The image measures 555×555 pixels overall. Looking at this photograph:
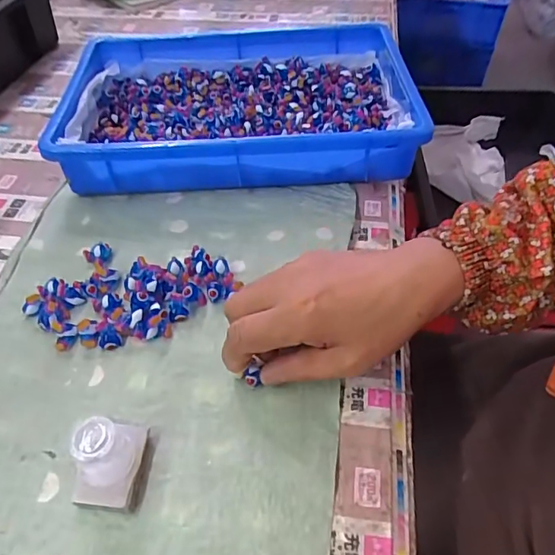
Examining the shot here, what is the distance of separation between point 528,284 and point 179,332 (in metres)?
0.25

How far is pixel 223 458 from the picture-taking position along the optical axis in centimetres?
31.6

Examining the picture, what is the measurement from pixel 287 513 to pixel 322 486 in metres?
0.03

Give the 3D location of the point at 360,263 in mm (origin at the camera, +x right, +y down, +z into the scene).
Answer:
(55, -9, 324)

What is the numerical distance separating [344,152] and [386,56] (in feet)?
0.64

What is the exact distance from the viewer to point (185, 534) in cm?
28.9

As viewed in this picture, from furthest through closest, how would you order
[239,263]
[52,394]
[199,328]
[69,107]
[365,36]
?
[365,36]
[69,107]
[239,263]
[199,328]
[52,394]

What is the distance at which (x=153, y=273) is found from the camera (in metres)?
0.40

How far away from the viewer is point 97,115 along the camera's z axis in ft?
1.79

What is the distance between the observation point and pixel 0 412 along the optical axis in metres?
0.34

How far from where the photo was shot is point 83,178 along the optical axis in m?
0.47

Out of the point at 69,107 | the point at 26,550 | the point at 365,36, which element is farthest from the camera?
the point at 365,36

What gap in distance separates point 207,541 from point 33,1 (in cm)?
67.5

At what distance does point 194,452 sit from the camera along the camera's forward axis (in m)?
0.32

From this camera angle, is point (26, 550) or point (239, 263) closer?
point (26, 550)

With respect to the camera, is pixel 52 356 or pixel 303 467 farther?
pixel 52 356

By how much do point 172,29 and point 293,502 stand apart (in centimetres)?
70.2

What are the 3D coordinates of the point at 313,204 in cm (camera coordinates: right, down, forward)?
(3.5, -7.0, 47.3)

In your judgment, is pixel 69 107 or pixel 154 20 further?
pixel 154 20

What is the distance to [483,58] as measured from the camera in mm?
1494

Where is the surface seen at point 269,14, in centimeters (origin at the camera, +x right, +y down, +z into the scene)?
(-1.2, -38.7, 72.4)

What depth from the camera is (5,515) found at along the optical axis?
296mm

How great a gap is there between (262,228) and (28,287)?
0.21m
